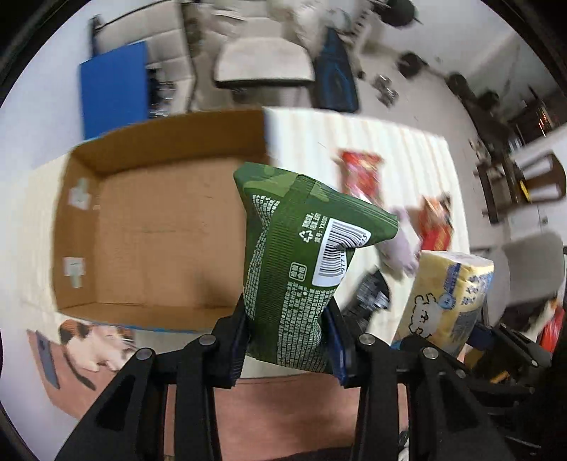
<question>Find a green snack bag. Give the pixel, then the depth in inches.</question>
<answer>x=301, y=255, 3 inches</answer>
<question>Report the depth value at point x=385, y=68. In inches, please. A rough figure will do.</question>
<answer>Estimated at 49 inches.</answer>
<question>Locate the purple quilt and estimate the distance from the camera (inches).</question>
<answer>I don't see the purple quilt anywhere in the frame.</answer>
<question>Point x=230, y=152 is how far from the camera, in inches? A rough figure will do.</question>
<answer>It's 11 inches away.</answer>
